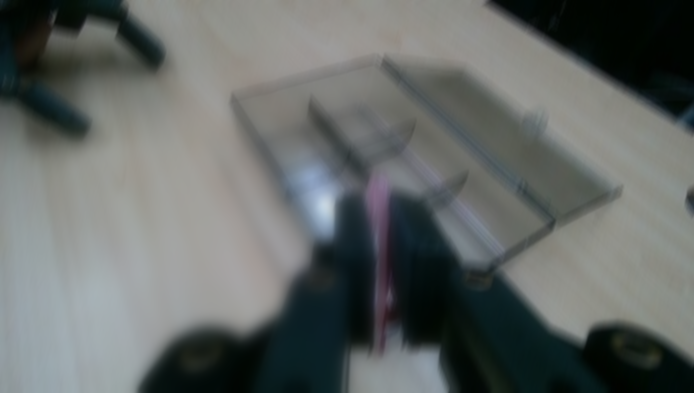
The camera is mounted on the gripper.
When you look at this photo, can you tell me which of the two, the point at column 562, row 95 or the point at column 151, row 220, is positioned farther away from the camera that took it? The point at column 562, row 95 lies farther out.
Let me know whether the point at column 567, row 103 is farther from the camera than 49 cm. No
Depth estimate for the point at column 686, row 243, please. 26.3 cm.
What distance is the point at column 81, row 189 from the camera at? 23.8 cm from the camera.
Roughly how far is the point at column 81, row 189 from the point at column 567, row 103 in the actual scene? That's roughly 42.7 cm.
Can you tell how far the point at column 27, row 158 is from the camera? I'd estimate 24.8 cm.
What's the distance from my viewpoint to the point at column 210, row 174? Looks like 25.6 cm.
